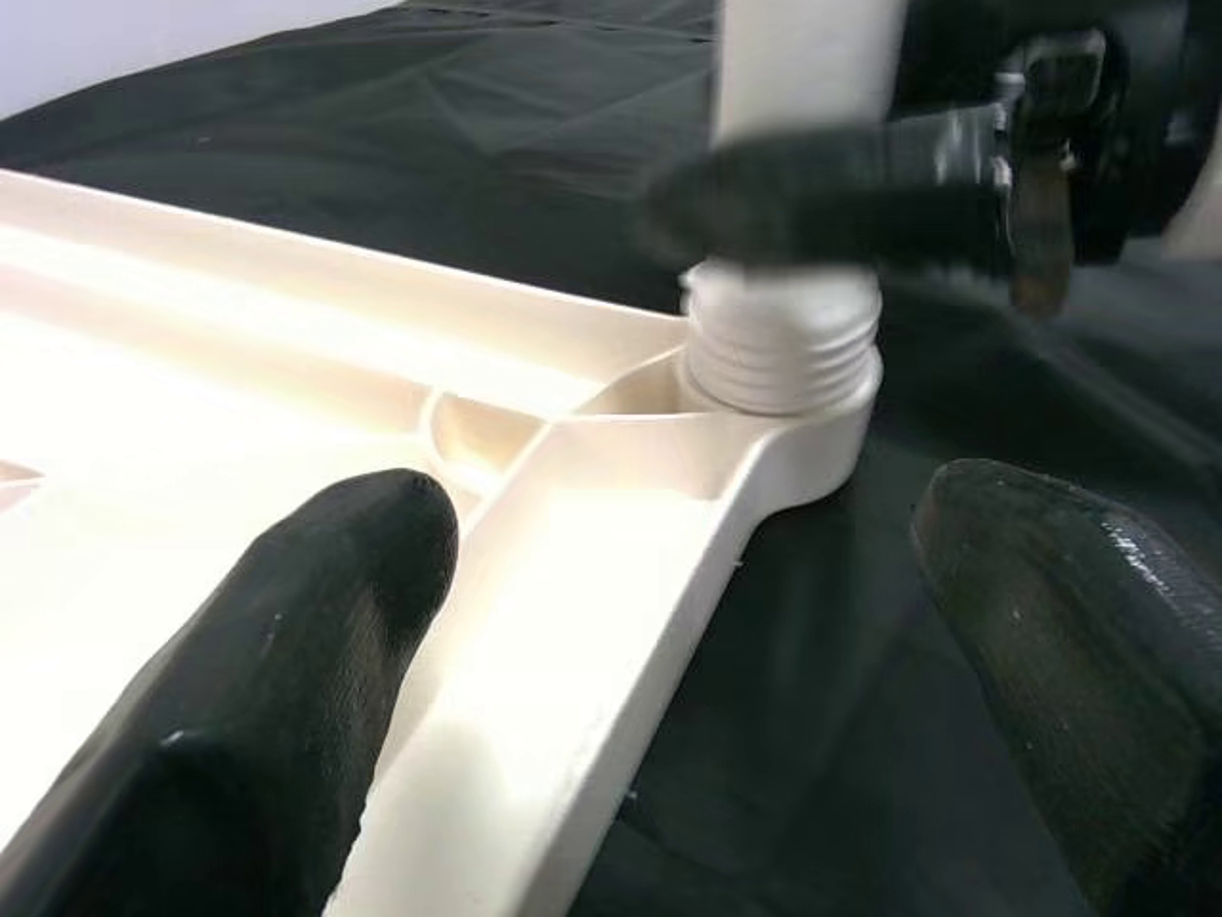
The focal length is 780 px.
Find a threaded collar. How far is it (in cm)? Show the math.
Position in the image: (785, 344)
Edges: (686, 334), (874, 346)
Size in pixels = sqrt((874 - 686)^2 + (346 - 334)^2) = 188 px
Real size: about 4.3 cm
Depth = focal length * real size / size in pixels = 780 * 4.3 / 188 = 17.8 cm
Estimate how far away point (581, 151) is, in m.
0.360
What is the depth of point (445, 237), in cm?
29.6
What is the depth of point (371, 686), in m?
0.075
